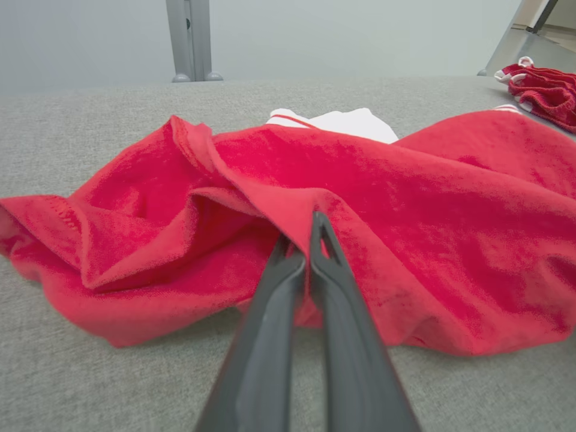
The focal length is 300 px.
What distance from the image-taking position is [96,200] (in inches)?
6.19

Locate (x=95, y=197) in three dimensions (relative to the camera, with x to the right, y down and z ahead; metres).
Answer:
(-0.103, -0.010, 0.157)

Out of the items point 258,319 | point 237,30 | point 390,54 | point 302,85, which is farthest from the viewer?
point 390,54

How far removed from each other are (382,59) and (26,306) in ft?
2.946

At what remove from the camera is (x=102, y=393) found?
4.63 inches

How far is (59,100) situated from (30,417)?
266mm

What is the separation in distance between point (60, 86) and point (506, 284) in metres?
0.725

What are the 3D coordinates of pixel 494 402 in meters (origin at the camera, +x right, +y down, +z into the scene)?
(0.100, 0.091, 0.137)

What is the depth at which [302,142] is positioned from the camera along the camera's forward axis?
163 mm

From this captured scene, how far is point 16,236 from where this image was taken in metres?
0.135

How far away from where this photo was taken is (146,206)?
0.167 meters

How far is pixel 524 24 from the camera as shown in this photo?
135.00 inches

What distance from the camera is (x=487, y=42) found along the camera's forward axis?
89.7 cm

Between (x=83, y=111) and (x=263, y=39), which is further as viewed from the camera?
(x=263, y=39)

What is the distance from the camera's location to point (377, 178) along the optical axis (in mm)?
154

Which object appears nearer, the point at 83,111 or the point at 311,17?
the point at 83,111

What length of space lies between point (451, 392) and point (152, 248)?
5.95 inches

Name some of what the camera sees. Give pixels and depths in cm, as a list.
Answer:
- red garment (450,210): 14.8 cm
